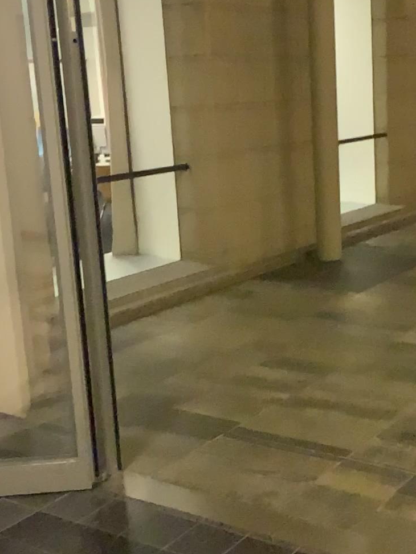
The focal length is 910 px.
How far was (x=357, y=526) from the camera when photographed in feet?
10.0

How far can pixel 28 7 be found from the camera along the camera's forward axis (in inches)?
123

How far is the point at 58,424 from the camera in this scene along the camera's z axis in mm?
4085

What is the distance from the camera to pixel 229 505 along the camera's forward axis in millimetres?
3292

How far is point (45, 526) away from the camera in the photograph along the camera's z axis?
3.25 meters

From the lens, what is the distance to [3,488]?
353 centimetres

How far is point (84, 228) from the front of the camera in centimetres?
344

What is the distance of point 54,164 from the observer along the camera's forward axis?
335 cm
